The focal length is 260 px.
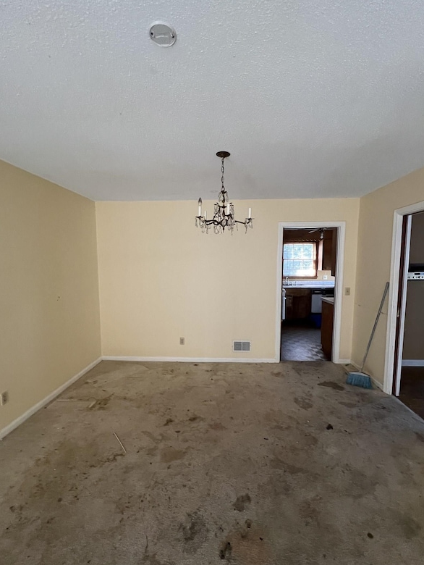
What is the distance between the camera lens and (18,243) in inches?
102

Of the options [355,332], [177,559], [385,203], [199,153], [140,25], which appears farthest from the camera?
[355,332]

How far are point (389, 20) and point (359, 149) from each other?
48.8 inches

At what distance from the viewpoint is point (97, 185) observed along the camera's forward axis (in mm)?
3212

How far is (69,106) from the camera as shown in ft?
5.26

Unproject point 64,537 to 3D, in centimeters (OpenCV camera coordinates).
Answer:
(-84, 145, 150)

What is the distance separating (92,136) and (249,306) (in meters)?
2.86

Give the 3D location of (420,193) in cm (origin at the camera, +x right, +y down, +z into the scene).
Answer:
(206, -87, 255)

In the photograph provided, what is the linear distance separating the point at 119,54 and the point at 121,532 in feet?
8.16

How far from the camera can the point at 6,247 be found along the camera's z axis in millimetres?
2458

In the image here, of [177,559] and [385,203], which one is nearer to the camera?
[177,559]

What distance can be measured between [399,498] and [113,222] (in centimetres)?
428

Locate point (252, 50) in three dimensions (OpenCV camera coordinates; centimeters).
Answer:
(18, -103, 117)

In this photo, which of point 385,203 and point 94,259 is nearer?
point 385,203

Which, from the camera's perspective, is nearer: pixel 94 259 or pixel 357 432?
pixel 357 432

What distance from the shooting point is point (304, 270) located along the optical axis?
7425 millimetres

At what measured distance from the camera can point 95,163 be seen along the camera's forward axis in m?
2.50

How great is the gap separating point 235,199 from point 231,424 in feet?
9.47

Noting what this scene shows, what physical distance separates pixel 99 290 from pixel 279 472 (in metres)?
3.42

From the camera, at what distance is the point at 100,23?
106cm

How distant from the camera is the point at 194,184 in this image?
10.2 feet

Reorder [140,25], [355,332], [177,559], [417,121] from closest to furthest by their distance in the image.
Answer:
[140,25], [177,559], [417,121], [355,332]

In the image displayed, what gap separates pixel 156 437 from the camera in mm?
2349
